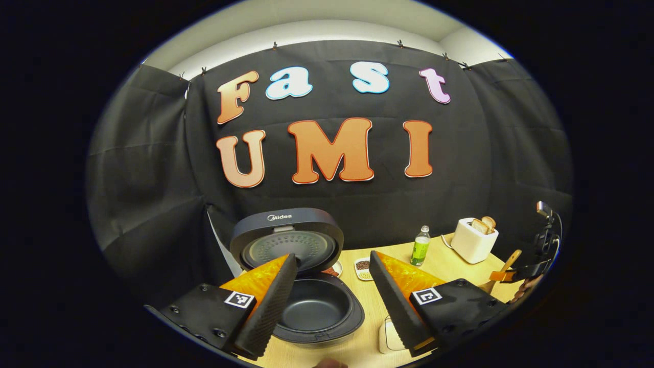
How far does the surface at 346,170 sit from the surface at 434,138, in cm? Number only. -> 46.0
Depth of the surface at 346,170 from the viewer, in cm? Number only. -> 68.7
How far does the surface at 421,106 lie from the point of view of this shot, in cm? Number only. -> 59.0
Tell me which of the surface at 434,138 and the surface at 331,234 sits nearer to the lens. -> surface at 331,234
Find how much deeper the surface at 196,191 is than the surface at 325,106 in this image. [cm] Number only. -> 13.7
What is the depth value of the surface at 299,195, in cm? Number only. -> 75.3
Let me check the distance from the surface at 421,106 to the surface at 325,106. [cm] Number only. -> 45.4
